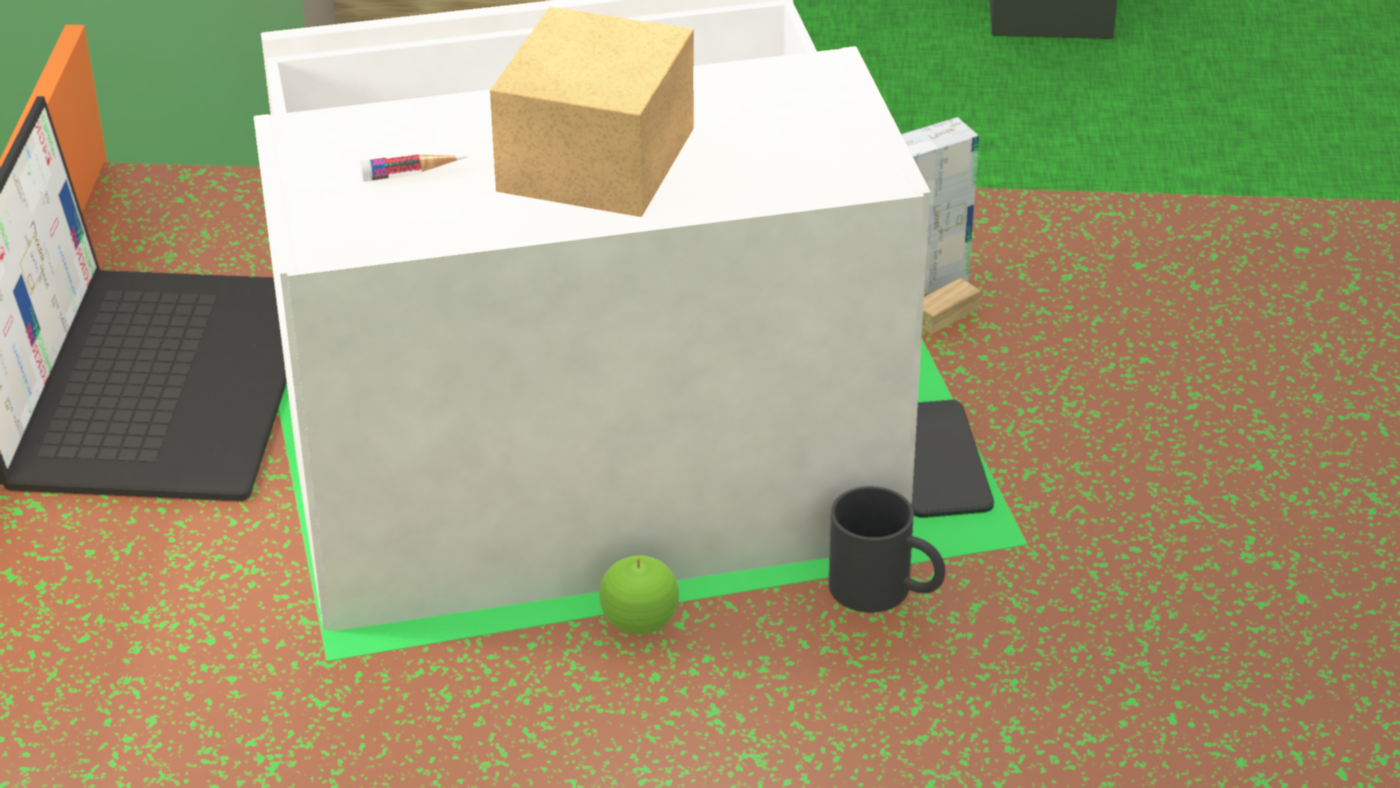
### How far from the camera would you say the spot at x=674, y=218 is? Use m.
2.14m

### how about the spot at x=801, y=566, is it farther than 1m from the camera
yes

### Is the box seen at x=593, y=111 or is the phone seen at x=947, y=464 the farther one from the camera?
the phone

